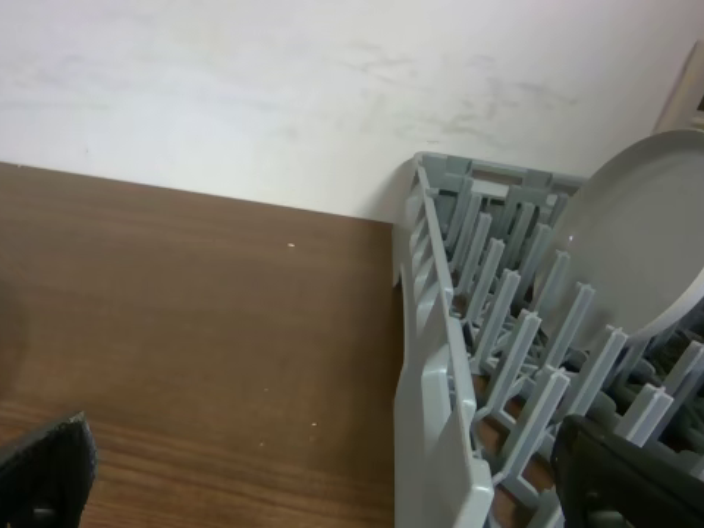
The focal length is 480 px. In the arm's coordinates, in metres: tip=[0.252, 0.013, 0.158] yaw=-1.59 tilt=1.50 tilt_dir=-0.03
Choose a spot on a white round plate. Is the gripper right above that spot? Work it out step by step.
White round plate: pixel (651, 220)
Where the gripper would land: below the picture
Gap right in the picture ≈ 0.263 m
Gap up in the picture ≈ 0.271 m
Picture right, in the arm's axes = (cos(yaw), sin(yaw)) = (cos(-1.59), sin(-1.59)) = (-0.019, -1.000)
Picture up, in the arm's axes = (-sin(yaw), cos(yaw)) = (1.000, -0.019)
Move = gap right × picture right + gap up × picture up = 0.263 × (-0.019, -1.000) + 0.271 × (1.000, -0.019) = (0.266, -0.268) m
Target = tip + move = (0.252, 0.013) + (0.266, -0.268) = (0.518, -0.255) m
Length of the move = √(0.266² + (-0.268)²) = 0.378 m
Lined up (within 0.02 m)? 0.378 ≥ 0.02, so no
